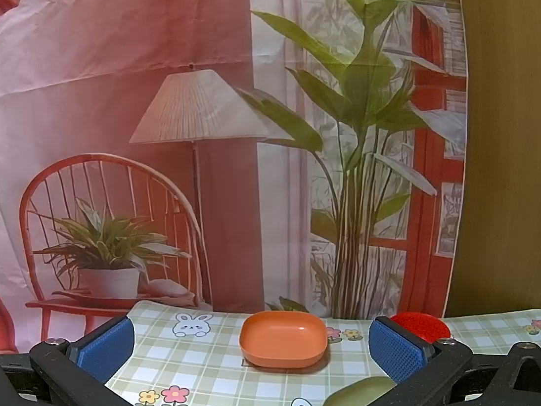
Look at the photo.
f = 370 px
How wide is the orange square plate @ (283, 339) from the gripper's point of view?
[A] 0.15m
[B] 0.25m
[C] 0.41m
-> [A]
What is the Euclidean distance between the checked tablecloth @ (202, 383) and the orange square plate @ (283, 339)?
[A] 0.97m
[B] 0.17m
[C] 0.31m
[D] 0.55m
-> [B]
Is it the orange square plate @ (283, 339) or the checked tablecloth @ (202, 383) that's closer to the camera?
[A] the orange square plate
[B] the checked tablecloth
-> [B]
